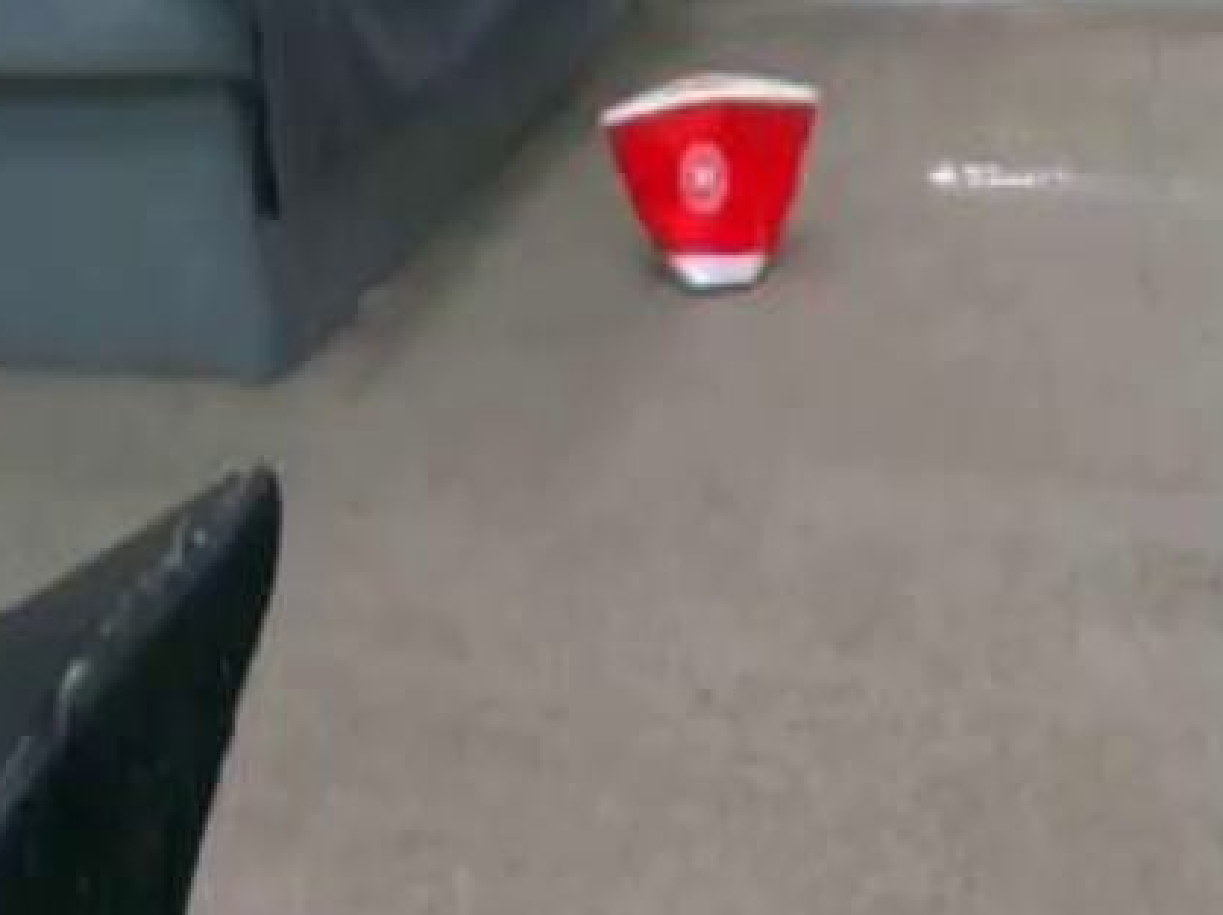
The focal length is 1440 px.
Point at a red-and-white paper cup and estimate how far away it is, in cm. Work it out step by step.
Position in the image: (705, 148)
Edge pixels: (626, 183), (799, 183)
Span in the image = 799 − 626 = 173 px
Actual span ≈ 12.2 cm
Depth = focal length × actual span / span in the image = 1440 × 12.2 / 173 = 101.5 cm
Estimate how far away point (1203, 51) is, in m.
1.30
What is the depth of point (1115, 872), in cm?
56.7
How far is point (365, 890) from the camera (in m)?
0.57
